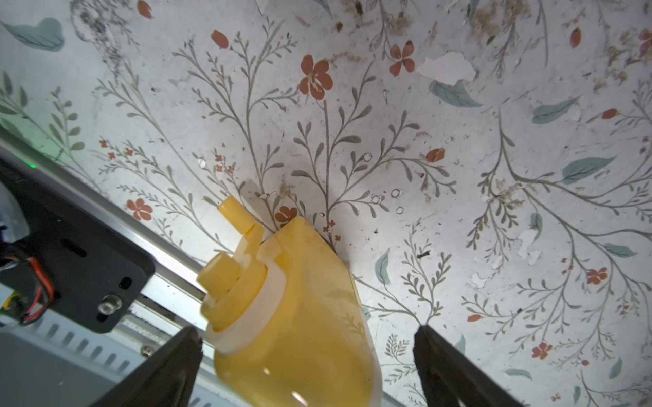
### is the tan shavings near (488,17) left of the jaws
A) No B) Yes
A)

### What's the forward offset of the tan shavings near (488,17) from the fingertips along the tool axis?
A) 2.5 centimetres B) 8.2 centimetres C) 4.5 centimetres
B)

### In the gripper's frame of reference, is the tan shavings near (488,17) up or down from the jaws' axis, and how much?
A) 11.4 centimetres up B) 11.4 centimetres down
A)

